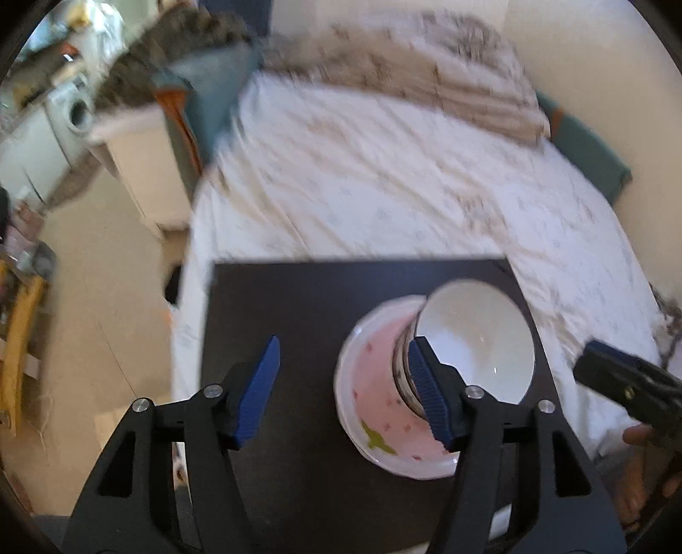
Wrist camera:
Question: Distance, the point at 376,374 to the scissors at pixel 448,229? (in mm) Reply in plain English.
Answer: I can't spot any scissors.

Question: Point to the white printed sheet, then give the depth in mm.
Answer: 384,183, 482 millimeters

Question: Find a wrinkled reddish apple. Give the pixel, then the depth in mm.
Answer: I can't tell, because I don't see any wrinkled reddish apple.

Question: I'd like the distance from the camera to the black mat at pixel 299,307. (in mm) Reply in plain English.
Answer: I'd estimate 320 millimeters.

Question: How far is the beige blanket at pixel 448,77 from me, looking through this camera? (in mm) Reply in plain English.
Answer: 746 millimeters.

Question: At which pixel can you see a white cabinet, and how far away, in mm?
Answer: 141,171, 600 millimeters

